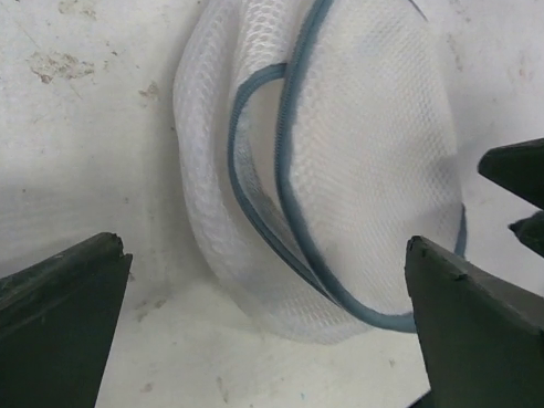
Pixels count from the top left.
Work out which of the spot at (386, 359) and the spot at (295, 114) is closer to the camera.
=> spot at (295, 114)
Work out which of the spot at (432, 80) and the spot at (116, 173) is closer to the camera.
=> spot at (116, 173)
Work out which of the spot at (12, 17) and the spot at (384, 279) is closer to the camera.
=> spot at (12, 17)
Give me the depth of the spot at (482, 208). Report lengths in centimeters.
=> 37.0
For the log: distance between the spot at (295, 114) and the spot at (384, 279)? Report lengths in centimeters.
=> 8.7
